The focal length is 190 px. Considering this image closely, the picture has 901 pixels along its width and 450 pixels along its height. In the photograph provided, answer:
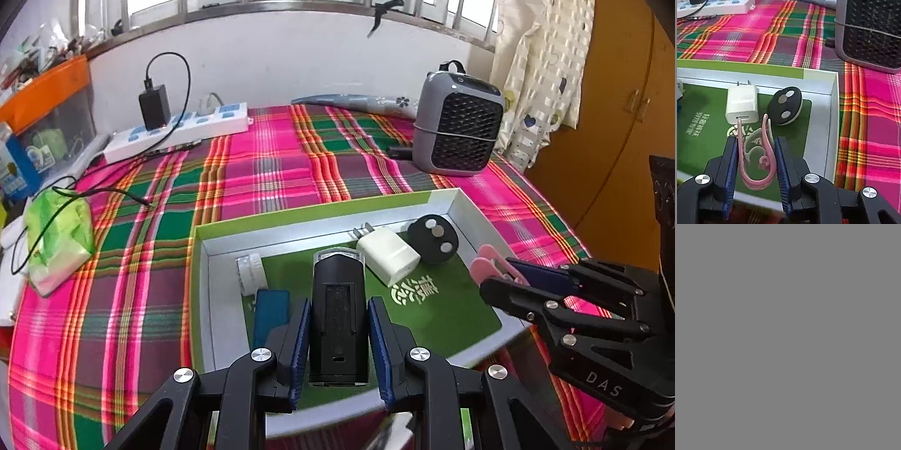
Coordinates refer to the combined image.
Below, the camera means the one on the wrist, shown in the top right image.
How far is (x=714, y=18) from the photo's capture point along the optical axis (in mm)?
380

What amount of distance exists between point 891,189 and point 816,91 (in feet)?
0.447

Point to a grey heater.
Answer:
(877,19)

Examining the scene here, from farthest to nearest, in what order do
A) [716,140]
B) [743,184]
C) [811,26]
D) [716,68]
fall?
[811,26], [716,68], [716,140], [743,184]

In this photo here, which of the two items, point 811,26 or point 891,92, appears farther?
point 811,26

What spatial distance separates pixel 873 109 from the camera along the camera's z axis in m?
0.210

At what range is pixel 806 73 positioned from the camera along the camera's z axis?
0.673 ft

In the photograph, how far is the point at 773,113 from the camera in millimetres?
191

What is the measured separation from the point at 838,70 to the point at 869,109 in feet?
0.246

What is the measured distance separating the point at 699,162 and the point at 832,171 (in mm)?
122

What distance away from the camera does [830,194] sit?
7.3 centimetres

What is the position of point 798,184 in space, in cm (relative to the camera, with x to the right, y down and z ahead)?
(0.5, 3.1, 7.8)

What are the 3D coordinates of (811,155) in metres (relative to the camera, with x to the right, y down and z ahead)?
(0.022, 0.041, 0.176)

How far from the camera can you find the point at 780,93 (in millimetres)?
204

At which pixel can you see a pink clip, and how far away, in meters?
[755, 156], 0.120 meters

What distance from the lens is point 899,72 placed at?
246 mm

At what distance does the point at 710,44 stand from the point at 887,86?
296mm

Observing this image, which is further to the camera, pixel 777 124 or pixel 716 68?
pixel 716 68

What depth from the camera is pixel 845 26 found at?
0.219 metres
